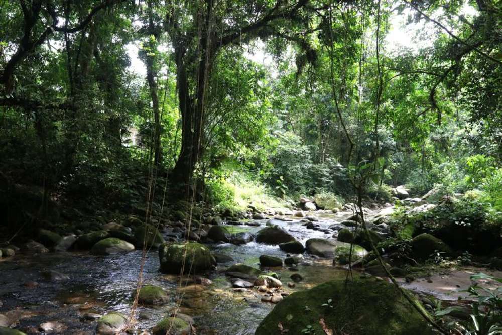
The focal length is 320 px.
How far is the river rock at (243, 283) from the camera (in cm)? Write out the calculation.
Endpoints: (232, 283), (253, 284)
Real size ~ 29.2 cm
Size in pixels = sqrt((253 - 232)**2 + (284 - 283)**2) = 21 px
Depth = focal length * real size / size in pixels = 320 * 29.2 / 21 = 445.0 cm
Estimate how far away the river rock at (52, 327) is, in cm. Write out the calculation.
Endpoints: (38, 329), (65, 325)
Real size ~ 25.2 cm
Size in pixels = sqrt((65 - 38)**2 + (329 - 325)**2) = 27 px
Depth = focal length * real size / size in pixels = 320 * 25.2 / 27 = 298.7 cm
